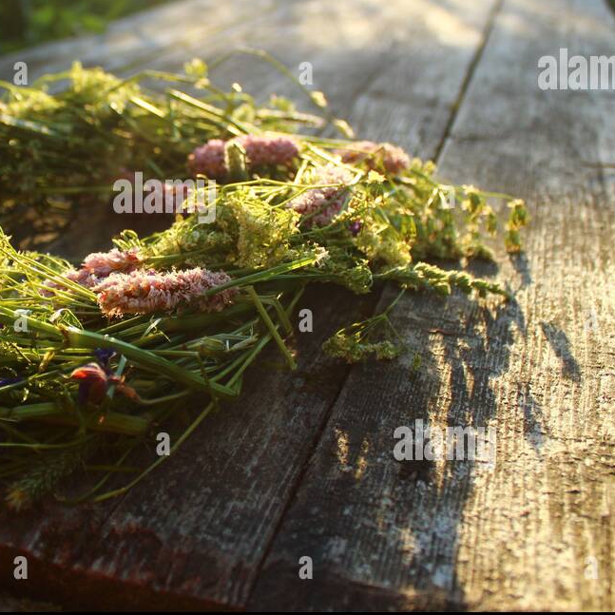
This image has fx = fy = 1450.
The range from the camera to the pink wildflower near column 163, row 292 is 0.453 m.
